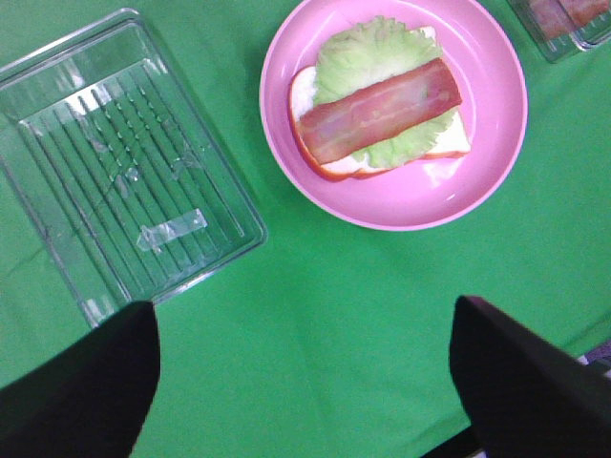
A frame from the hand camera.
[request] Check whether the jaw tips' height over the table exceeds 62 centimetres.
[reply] No
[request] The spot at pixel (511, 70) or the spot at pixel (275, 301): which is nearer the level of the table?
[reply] The spot at pixel (275, 301)
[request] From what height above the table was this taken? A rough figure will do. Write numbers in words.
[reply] Thirty-eight centimetres
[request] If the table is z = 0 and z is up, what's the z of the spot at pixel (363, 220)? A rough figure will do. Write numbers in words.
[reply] Three centimetres
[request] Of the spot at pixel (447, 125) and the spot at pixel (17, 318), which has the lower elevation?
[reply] The spot at pixel (17, 318)
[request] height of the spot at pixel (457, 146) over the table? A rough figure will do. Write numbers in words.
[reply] Two centimetres
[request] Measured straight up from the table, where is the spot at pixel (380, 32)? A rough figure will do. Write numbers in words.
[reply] Three centimetres
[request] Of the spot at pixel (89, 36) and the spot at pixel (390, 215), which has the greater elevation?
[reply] The spot at pixel (89, 36)
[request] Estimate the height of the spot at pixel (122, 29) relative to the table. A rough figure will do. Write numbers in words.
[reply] Five centimetres
